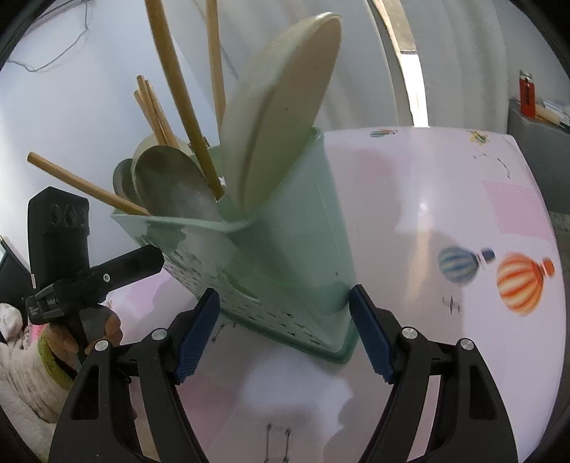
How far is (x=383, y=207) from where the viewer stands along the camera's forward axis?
0.751 ft

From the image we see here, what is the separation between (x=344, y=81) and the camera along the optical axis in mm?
784

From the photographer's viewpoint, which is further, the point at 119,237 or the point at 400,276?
the point at 119,237

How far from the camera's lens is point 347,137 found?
392mm

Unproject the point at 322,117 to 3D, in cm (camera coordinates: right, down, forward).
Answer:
(20.6, -60.4, 100.0)

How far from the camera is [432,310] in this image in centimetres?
13.3

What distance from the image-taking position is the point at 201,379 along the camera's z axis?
16.6 centimetres

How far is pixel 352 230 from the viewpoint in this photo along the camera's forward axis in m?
0.226

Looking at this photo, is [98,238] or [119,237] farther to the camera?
[119,237]

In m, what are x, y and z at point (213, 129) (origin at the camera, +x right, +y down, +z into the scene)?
(-0.369, -0.563, 1.030)

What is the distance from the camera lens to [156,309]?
0.851 ft

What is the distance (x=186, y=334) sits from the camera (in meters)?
0.073

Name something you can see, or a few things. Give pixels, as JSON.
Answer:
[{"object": "basket", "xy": [285, 256]}, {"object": "beige flat scoop", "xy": [281, 118]}]

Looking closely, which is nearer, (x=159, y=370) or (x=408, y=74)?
(x=159, y=370)

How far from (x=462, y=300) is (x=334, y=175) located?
24.6cm

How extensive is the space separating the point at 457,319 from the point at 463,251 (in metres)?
0.067

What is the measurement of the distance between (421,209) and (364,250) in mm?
84
